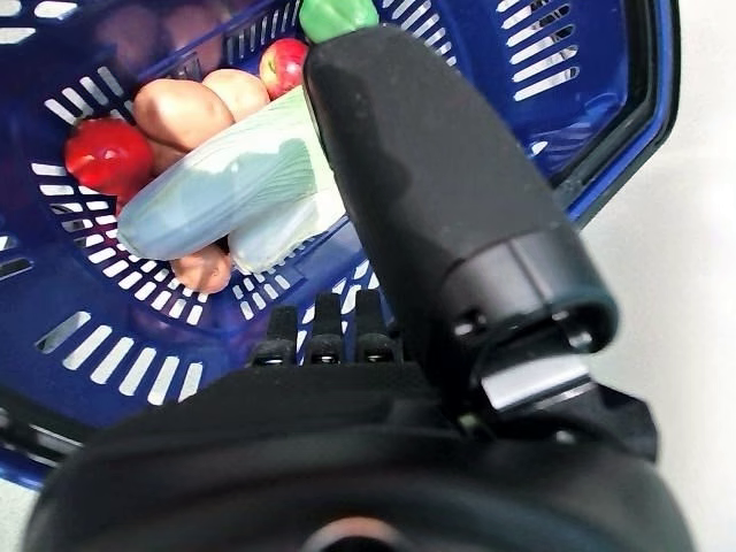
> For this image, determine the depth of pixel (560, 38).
The camera is 26.2 cm from pixel (560, 38).
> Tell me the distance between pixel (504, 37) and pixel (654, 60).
About 12.0 cm apart.
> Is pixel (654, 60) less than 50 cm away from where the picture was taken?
Yes.
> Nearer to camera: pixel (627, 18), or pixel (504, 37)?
The nearer one is pixel (627, 18).
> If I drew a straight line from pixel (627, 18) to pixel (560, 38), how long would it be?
About 4.6 cm, straight-line.
